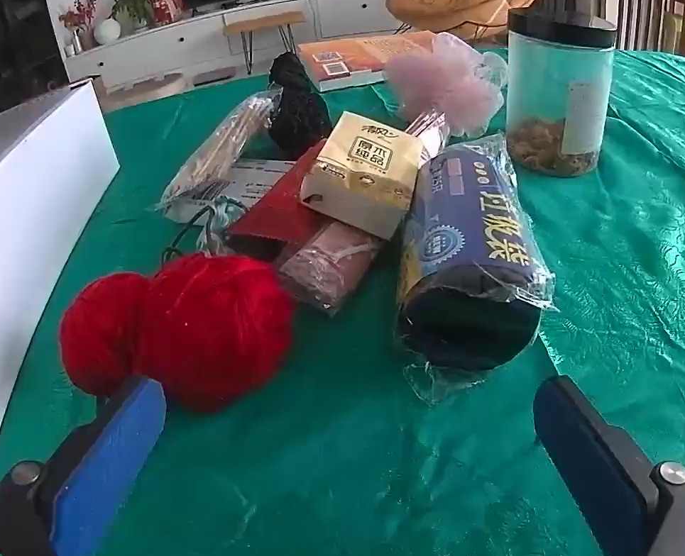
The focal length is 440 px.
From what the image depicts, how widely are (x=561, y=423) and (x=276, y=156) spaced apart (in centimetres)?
32.8

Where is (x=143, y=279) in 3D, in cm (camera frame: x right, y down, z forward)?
(-9.3, 0.2, 19.0)

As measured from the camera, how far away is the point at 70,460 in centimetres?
7.1

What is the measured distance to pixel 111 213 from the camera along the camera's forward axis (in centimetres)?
33.7

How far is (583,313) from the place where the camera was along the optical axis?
0.205m

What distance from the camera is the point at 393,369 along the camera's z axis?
0.653ft

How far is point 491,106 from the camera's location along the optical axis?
0.320 m

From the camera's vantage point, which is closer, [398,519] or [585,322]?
[398,519]

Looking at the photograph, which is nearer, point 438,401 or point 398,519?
point 398,519

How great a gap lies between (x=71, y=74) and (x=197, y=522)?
10.624ft

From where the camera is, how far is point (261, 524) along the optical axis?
0.488 feet

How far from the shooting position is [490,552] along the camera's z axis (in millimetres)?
130

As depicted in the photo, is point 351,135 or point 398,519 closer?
point 398,519

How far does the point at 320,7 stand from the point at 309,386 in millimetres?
2778

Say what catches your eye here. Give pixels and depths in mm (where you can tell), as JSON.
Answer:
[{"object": "book", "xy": [361, 56], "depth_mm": 511}, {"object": "green tablecloth", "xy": [659, 276], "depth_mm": 212}, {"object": "tissue pack", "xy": [365, 173], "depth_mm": 227}, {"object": "black lid", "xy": [562, 30], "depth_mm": 231}, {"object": "pink mesh puff", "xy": [448, 84]}]

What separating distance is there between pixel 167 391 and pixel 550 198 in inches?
10.59

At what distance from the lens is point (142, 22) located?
2.331m

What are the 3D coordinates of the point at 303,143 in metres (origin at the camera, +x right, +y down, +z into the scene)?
(-0.031, -0.104, 0.328)
